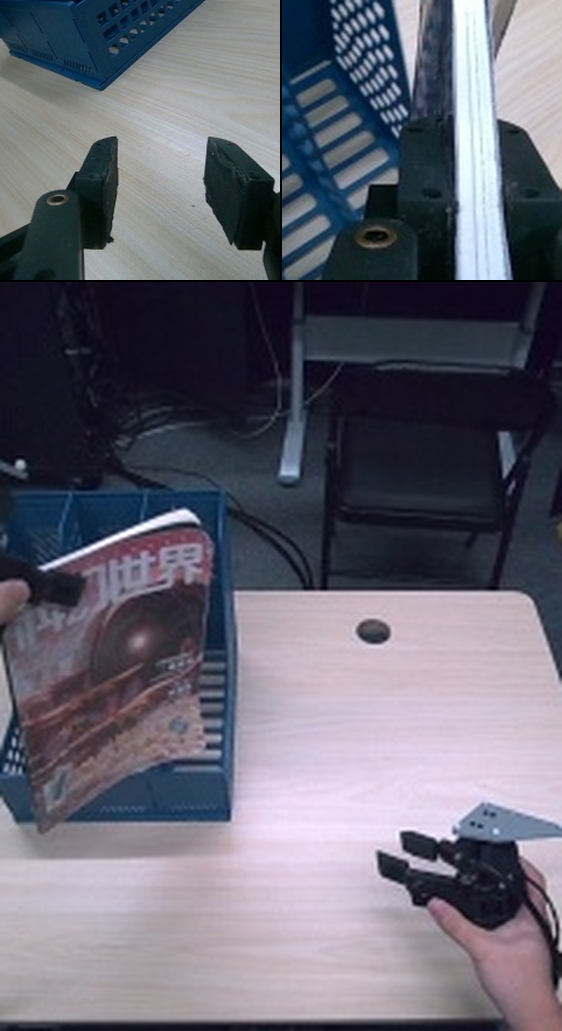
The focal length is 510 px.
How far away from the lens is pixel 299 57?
19.85 inches

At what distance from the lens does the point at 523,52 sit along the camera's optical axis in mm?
561

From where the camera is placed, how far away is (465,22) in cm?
9.4

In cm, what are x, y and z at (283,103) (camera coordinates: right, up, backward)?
(-11.2, 2.9, -40.6)

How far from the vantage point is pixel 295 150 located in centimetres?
49.4

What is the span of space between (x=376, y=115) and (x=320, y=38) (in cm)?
9.4

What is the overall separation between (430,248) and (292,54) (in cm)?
44.4

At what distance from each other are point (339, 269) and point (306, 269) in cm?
40.4

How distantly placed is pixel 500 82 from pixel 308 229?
0.816 ft

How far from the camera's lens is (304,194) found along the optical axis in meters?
0.477

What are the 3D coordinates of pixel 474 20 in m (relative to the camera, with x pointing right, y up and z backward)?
(0.010, 0.022, -0.094)

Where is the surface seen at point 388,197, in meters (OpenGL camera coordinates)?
(-0.006, -0.011, -0.095)

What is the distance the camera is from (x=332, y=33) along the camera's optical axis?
1.578 ft

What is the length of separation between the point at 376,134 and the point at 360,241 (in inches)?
17.08

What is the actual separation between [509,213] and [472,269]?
0.041 feet

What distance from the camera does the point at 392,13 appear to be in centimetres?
33.8

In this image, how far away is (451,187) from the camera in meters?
0.084

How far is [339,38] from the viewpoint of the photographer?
0.473 meters
